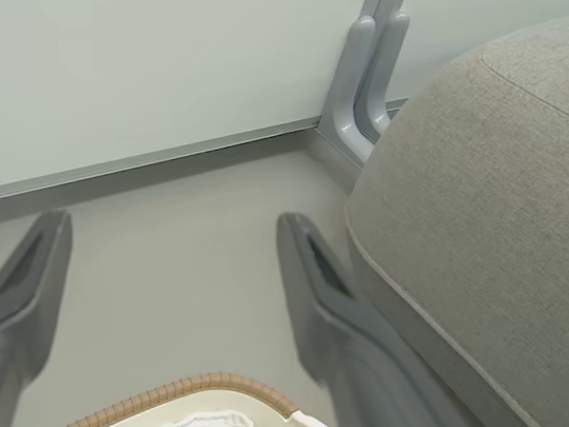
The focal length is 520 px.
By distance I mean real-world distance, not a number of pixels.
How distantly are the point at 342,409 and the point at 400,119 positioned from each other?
468 mm

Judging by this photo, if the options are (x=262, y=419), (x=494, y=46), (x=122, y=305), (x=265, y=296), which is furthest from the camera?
(x=265, y=296)

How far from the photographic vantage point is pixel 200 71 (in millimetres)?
609

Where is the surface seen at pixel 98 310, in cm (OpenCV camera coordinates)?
(-20.4, 10.9, 54.9)

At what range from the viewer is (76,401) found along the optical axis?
1.547ft

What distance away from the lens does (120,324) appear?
1.792 feet

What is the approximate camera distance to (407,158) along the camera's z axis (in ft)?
1.65

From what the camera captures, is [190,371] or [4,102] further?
[190,371]

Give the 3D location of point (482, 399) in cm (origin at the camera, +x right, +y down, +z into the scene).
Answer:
(17.1, 16.5, 51.2)

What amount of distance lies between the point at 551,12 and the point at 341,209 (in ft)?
1.78

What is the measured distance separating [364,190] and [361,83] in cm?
30.5

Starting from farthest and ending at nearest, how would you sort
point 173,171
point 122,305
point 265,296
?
1. point 173,171
2. point 265,296
3. point 122,305

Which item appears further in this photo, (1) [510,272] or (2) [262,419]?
(1) [510,272]

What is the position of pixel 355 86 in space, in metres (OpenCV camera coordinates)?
(0.099, -0.182, 0.780)

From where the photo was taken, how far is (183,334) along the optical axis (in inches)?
22.07

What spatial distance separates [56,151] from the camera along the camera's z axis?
1.823 ft

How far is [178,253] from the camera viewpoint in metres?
0.64

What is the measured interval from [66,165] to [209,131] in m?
0.20

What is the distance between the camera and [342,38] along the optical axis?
72.5 cm

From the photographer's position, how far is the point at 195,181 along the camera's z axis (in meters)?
0.74

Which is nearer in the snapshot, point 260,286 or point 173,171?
point 260,286

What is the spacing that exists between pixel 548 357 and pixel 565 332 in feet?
0.09

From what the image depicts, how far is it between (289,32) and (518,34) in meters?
0.26
